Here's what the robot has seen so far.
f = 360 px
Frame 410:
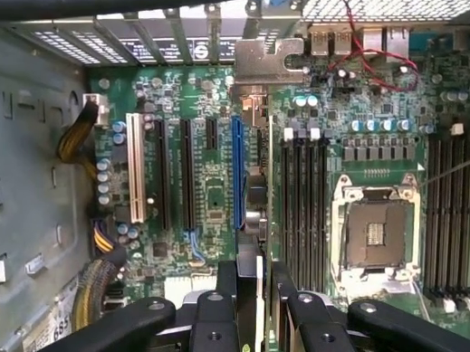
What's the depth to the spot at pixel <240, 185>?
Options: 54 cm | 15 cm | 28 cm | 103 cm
28 cm
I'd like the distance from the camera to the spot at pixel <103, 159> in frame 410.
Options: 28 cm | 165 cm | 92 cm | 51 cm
28 cm
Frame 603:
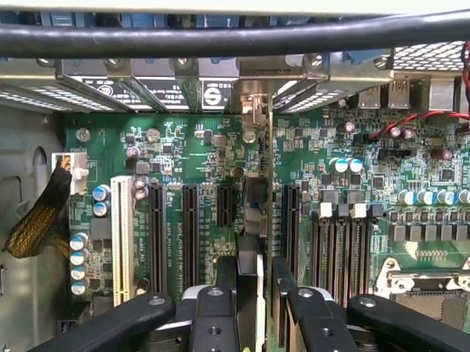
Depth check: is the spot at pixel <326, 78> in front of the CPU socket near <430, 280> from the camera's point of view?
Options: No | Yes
Yes
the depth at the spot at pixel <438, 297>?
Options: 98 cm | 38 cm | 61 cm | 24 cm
24 cm
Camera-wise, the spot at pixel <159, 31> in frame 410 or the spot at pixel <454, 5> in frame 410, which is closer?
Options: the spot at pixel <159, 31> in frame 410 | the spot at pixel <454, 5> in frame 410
the spot at pixel <159, 31> in frame 410
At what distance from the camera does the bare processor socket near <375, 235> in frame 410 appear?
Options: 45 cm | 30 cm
30 cm
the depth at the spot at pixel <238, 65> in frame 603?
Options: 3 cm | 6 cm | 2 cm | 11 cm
11 cm
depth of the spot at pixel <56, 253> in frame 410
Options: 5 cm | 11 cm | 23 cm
23 cm
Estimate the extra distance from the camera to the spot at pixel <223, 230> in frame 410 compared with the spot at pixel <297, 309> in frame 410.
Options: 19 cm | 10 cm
19 cm
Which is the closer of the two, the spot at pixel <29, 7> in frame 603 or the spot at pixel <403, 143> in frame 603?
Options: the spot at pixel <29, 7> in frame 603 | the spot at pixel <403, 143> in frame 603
the spot at pixel <29, 7> in frame 603
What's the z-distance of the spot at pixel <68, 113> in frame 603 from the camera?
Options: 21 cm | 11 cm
21 cm
